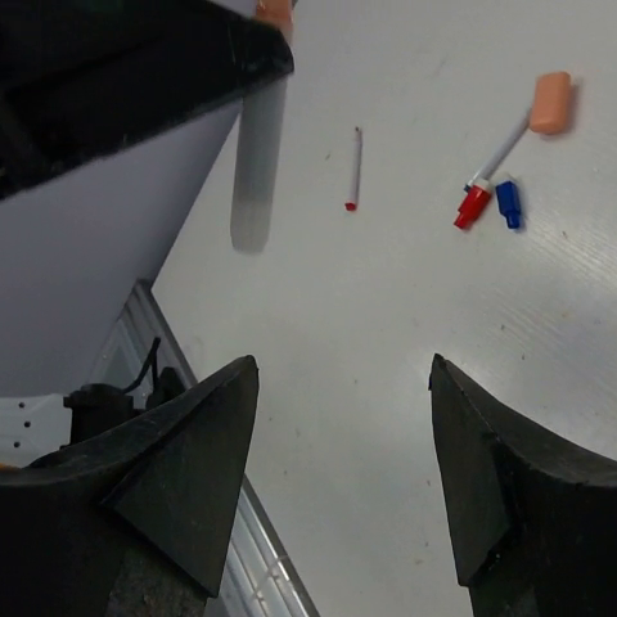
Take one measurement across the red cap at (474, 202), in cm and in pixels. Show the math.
Physical size ≈ 3.6 cm
Opposite edges: (459, 228), (485, 186)
Size in pixels = √((485 − 459)² + (228 − 186)²) = 49 px
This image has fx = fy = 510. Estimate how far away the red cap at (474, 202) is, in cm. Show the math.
Distance from the camera = focal length × physical size ÷ size in pixels = 510 × 3.6 ÷ 49 = 37.5 cm
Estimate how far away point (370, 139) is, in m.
0.491
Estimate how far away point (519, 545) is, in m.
0.064
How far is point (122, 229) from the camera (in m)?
0.725
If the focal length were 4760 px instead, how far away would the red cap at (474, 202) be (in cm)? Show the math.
Distance from the camera = focal length × physical size ÷ size in pixels = 4760 × 3.6 ÷ 49 = 349.7 cm
